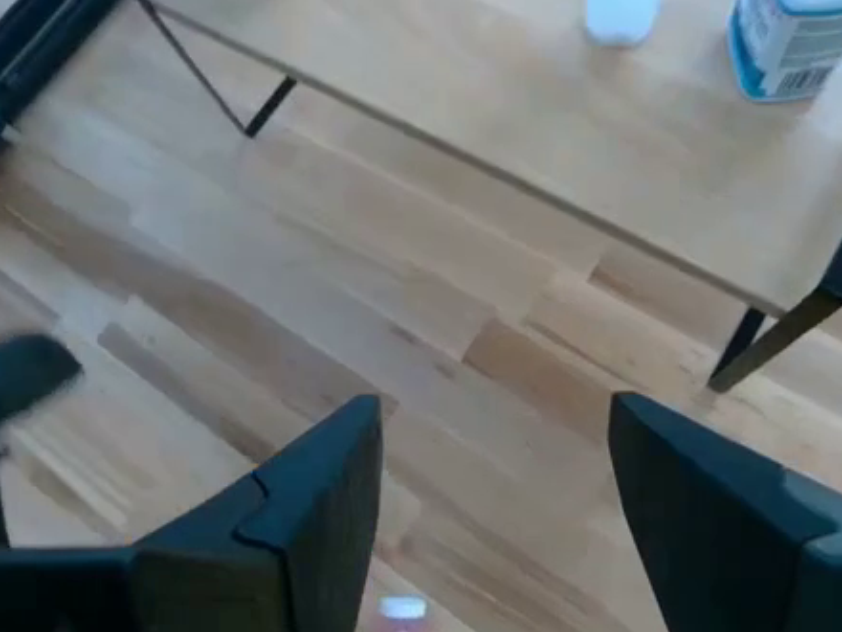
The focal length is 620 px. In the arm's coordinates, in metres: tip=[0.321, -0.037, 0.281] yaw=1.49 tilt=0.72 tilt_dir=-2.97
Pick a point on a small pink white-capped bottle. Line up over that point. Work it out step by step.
Small pink white-capped bottle: pixel (402, 608)
Spot straight below the gripper: (568, 497)
Gap right in the picture ≈ -0.101 m
Gap up in the picture ≈ -0.064 m
Picture right, in the arm's axes = (cos(yaw), sin(yaw)) = (cos(1.49), sin(1.49)) = (0.081, 0.997)
Picture up, in the arm's axes = (-sin(yaw), cos(yaw)) = (-0.997, 0.081)
Move = gap right × picture right + gap up × picture up = -0.101 × (0.081, 0.997) + (-0.064) × (-0.997, 0.081) = (0.056, -0.106) m
Target = tip + move = (0.321, -0.037) + (0.056, -0.106) = (0.377, -0.143) m
Distance to move = √(0.056² + (-0.106)²) = 0.120 m
Lined up already (within 0.02 m)? 0.120 ≥ 0.02, so no
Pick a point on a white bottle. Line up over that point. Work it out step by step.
White bottle: pixel (806, 4)
Spot straight below the gripper: (568, 497)
Gap right in the picture ≈ 0.103 m
Gap up in the picture ≈ 0.163 m
Picture right, in the arm's axes = (cos(yaw), sin(yaw)) = (cos(1.49), sin(1.49)) = (0.081, 0.997)
Picture up, in the arm's axes = (-sin(yaw), cos(yaw)) = (-0.997, 0.081)
Move = gap right × picture right + gap up × picture up = 0.103 × (0.081, 0.997) + 0.163 × (-0.997, 0.081) = (-0.154, 0.116) m
Target = tip + move = (0.321, -0.037) + (-0.154, 0.116) = (0.167, 0.079) m
Distance to move = √((-0.154)² + 0.116²) = 0.193 m
Lined up already (within 0.02 m)? 0.193 ≥ 0.02, so no
